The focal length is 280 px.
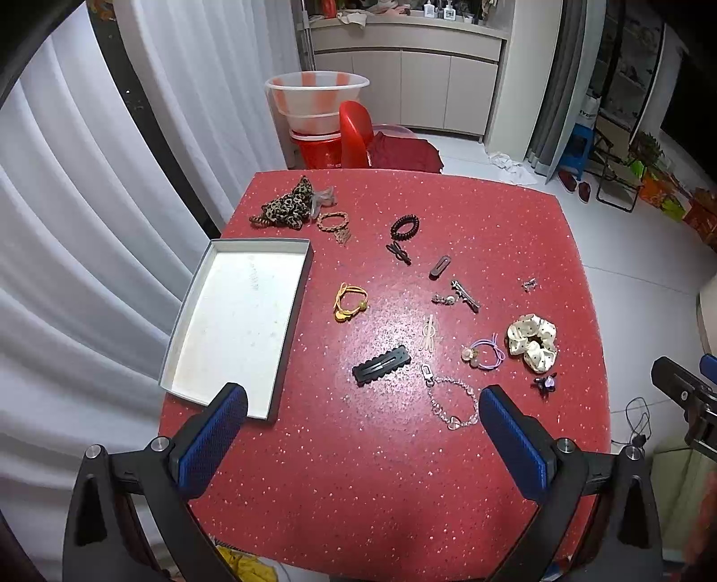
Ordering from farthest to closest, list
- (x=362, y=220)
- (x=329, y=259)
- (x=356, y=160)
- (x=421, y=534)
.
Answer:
(x=356, y=160), (x=362, y=220), (x=329, y=259), (x=421, y=534)

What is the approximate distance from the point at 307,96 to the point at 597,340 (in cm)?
119.1

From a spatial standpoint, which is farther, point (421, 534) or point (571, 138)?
point (571, 138)

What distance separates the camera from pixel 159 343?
518 mm

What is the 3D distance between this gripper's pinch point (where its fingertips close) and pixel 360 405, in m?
0.24

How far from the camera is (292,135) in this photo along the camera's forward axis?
1099mm

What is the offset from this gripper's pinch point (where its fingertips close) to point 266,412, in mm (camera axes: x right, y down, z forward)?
(-118, 99, 188)

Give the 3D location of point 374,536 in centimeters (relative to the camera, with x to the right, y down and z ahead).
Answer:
(1.8, 29.7, 26.6)

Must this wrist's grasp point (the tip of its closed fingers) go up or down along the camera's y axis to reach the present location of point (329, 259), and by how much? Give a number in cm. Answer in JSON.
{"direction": "up", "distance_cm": 11.3}

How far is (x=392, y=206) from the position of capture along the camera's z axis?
1.687 ft

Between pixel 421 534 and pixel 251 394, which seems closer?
pixel 421 534

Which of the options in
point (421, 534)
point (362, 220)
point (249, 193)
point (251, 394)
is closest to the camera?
point (421, 534)

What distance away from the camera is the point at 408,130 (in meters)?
1.41

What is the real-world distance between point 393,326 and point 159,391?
595mm

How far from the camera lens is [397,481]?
0.30 metres

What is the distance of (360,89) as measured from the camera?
914mm

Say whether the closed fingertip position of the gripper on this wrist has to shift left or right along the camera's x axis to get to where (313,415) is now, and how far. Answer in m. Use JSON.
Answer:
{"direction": "left", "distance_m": 0.064}

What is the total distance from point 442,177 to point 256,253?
1.403 ft

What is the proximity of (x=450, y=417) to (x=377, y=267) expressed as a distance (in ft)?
0.85

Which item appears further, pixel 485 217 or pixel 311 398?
pixel 485 217

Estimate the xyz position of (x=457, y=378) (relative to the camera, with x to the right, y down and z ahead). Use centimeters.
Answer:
(13.4, 10.0, 35.9)

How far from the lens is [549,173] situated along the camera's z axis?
129.0 cm

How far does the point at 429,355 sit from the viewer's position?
378 mm

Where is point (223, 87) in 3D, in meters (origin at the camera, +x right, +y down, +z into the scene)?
(-0.415, -0.664, 0.565)

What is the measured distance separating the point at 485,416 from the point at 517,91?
68.93 inches

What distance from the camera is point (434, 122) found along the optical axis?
4.800ft

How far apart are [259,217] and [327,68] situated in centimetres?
137.0
